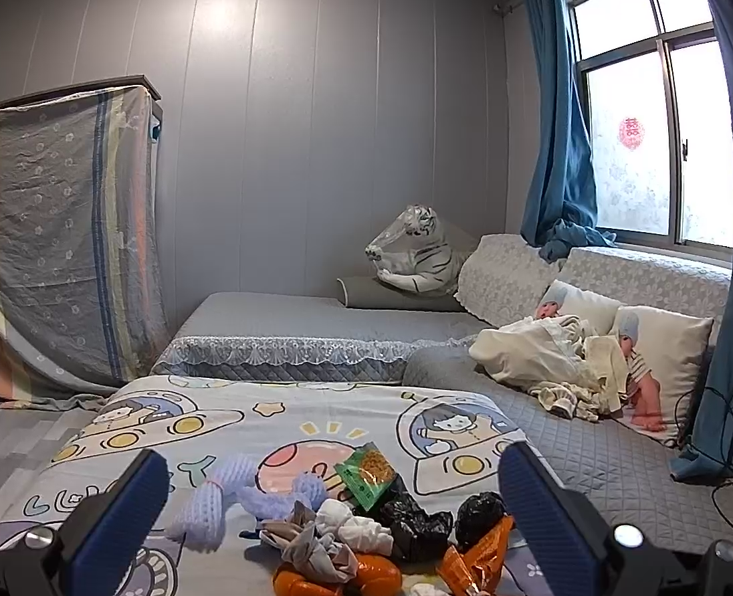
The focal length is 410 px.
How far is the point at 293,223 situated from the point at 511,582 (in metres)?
2.31

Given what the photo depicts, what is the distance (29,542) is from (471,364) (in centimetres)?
143.7

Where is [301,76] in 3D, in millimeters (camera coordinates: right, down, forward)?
(-371, -1391, 2281)

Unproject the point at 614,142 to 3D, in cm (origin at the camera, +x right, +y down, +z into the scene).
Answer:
(138.7, -88.9, 186.8)

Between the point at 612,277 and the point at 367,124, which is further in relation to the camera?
the point at 367,124

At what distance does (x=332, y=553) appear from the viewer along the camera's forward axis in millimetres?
298

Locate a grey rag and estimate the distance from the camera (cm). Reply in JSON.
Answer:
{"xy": [313, 550], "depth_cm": 29.3}

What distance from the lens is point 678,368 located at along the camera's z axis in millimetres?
906

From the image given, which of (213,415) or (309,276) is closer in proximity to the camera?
(213,415)

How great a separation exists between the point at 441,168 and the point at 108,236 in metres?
2.02

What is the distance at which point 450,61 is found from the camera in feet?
8.16

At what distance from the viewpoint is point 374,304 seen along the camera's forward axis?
230.4 cm

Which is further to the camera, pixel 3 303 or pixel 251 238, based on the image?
pixel 251 238

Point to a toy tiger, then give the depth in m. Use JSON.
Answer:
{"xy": [413, 256], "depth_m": 2.411}

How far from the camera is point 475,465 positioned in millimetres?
530

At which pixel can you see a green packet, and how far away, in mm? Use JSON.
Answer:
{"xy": [366, 473], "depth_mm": 451}

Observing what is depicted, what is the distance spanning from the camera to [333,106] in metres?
2.36

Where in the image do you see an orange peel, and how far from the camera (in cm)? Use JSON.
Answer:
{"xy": [306, 594], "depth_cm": 26.6}

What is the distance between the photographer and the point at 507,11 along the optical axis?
2.42 meters

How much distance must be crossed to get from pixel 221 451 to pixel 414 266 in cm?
199.3

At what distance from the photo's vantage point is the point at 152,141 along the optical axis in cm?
186.1

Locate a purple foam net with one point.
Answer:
(226,504)
